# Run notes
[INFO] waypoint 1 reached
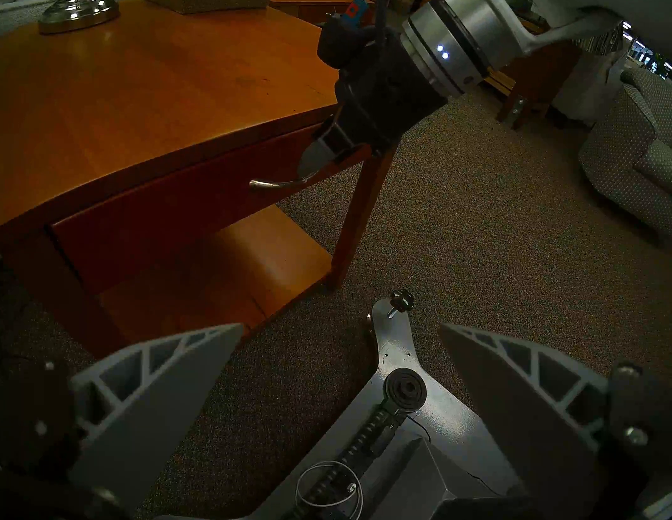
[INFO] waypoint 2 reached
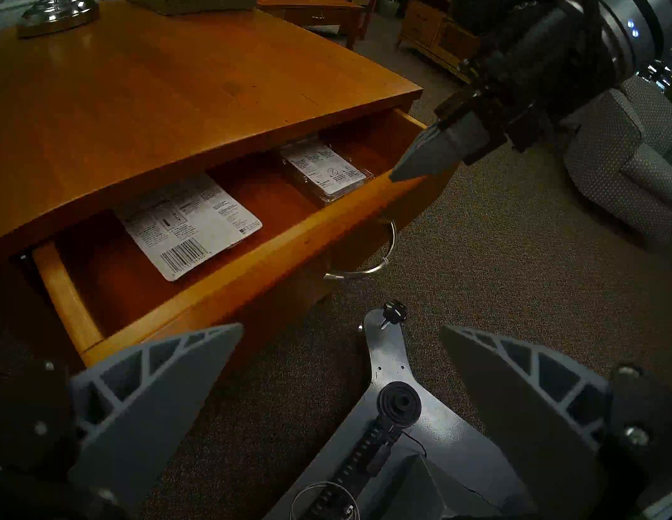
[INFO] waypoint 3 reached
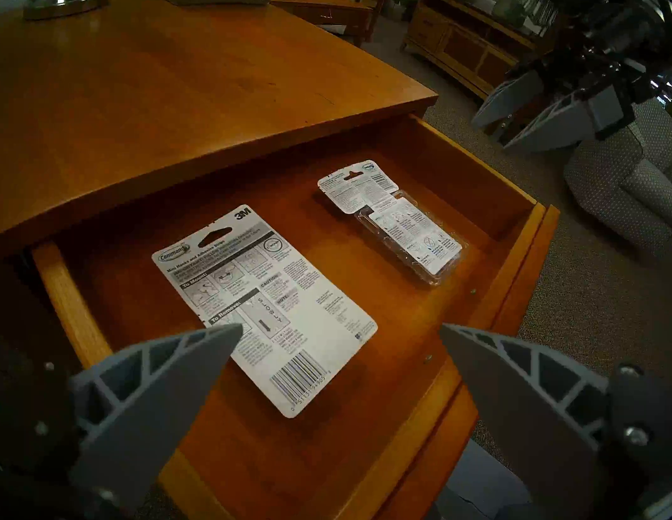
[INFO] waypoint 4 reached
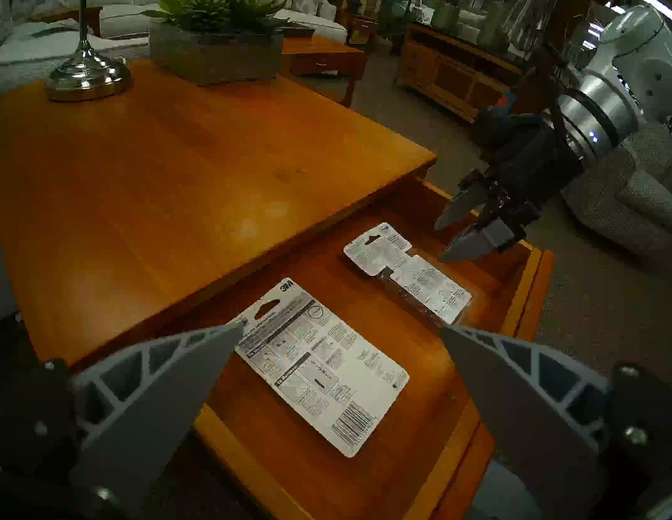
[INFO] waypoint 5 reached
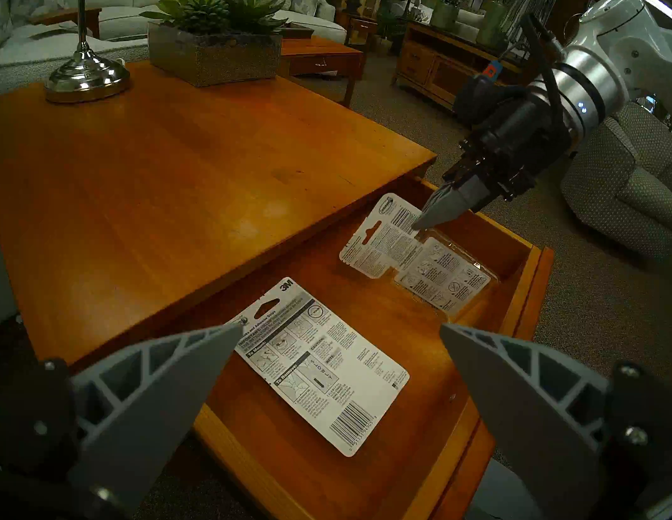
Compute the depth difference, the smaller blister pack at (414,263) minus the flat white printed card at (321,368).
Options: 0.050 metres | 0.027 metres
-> 0.050 metres
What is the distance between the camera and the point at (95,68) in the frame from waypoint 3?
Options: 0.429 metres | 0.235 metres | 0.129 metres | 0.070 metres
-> 0.235 metres
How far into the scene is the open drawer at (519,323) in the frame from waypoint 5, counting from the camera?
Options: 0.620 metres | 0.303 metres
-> 0.303 metres
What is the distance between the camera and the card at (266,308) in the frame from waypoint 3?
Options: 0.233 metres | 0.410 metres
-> 0.233 metres
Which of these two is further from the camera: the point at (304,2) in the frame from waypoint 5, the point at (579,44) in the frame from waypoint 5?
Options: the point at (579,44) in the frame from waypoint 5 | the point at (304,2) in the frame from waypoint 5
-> the point at (304,2) in the frame from waypoint 5
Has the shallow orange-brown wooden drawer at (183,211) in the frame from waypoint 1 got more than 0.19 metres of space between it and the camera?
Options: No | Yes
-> Yes
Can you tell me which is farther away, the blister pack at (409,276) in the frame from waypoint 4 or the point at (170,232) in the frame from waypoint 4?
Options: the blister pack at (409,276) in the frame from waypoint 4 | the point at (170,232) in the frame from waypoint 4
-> the blister pack at (409,276) in the frame from waypoint 4
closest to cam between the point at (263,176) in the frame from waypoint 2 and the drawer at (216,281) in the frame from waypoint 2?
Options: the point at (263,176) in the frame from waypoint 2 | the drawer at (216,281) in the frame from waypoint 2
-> the drawer at (216,281) in the frame from waypoint 2
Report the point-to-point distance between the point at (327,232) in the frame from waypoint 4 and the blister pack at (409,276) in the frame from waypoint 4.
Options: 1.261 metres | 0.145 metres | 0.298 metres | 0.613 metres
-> 0.145 metres
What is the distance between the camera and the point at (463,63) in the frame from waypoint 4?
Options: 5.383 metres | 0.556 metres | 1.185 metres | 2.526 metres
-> 2.526 metres
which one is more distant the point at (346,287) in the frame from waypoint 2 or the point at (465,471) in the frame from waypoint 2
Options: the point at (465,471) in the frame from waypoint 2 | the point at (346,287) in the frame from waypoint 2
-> the point at (346,287) in the frame from waypoint 2
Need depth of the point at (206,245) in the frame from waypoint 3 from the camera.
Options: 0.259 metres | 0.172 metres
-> 0.259 metres
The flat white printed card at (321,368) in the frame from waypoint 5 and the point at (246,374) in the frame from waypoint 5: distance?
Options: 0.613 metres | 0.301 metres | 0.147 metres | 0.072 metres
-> 0.072 metres
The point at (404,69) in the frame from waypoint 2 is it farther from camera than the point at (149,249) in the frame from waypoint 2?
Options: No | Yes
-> Yes
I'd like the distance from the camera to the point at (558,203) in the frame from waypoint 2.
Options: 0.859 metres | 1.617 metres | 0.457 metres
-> 1.617 metres
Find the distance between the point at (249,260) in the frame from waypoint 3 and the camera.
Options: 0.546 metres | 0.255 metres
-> 0.255 metres
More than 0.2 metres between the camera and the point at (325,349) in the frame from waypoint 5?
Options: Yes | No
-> Yes
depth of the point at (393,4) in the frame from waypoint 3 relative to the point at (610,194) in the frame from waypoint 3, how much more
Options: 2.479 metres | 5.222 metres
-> 2.479 metres
